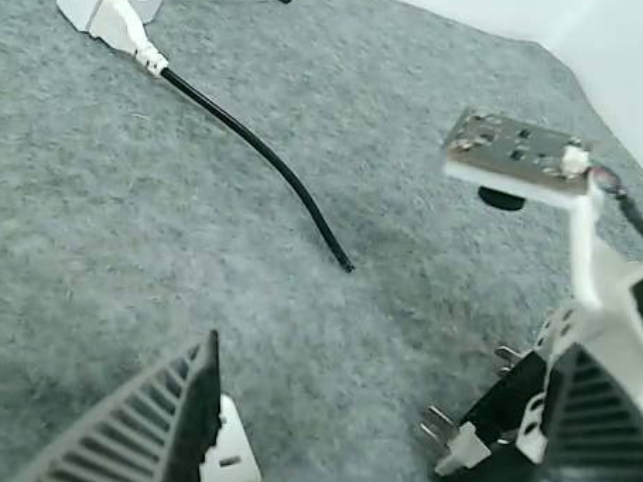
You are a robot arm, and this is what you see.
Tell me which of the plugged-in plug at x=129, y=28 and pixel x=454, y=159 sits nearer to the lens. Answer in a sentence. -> That would be pixel x=454, y=159.
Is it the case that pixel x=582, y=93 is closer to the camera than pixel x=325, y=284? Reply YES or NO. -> NO
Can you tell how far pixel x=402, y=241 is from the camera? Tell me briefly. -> 13 inches from the camera.
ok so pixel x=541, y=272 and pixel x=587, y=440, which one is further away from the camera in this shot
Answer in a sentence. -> Pixel x=541, y=272 is farther.
